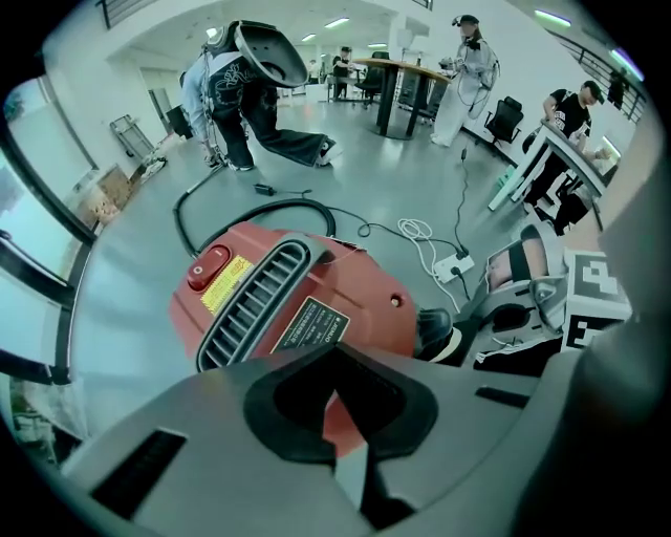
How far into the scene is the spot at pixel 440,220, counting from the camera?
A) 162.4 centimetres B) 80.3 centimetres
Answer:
B
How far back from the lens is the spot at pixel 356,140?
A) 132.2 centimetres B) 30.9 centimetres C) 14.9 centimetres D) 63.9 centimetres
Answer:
A
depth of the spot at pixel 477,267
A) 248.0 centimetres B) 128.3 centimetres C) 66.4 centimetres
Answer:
C
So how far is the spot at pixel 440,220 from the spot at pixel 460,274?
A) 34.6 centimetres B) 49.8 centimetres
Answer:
A
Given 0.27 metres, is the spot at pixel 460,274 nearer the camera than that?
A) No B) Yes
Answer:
A
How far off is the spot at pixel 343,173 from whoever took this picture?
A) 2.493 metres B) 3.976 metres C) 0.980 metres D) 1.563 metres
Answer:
C
